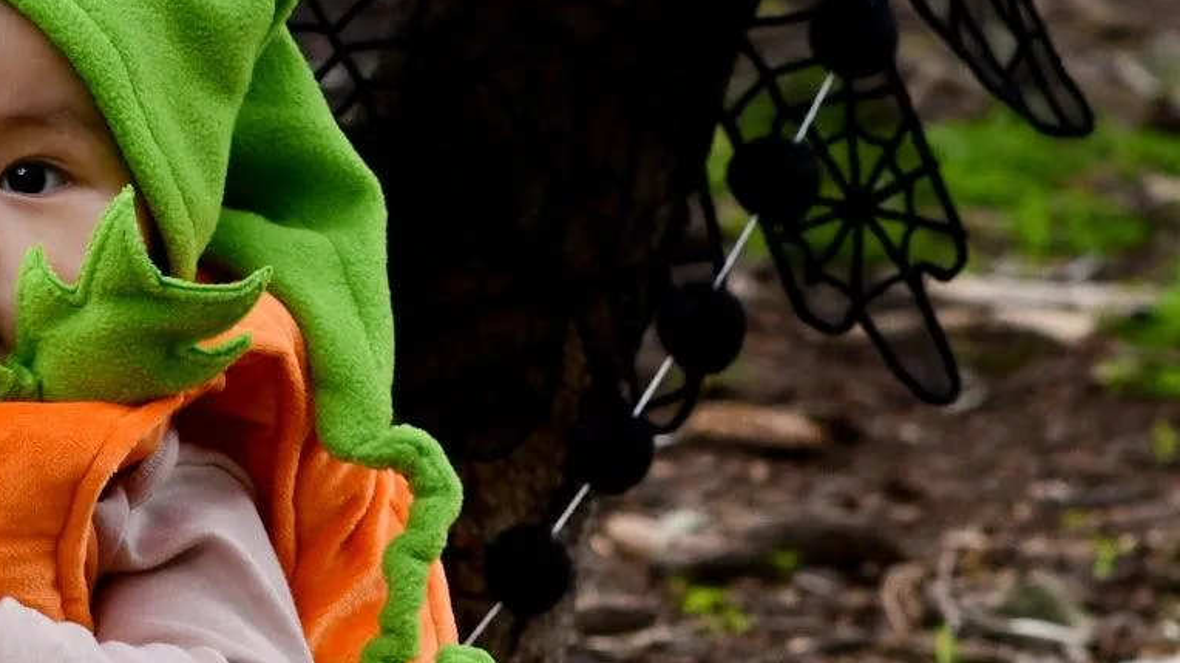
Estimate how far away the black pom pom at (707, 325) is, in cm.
575.4
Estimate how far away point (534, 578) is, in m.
5.855
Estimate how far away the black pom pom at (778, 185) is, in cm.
566.0
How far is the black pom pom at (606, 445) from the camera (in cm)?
579.7
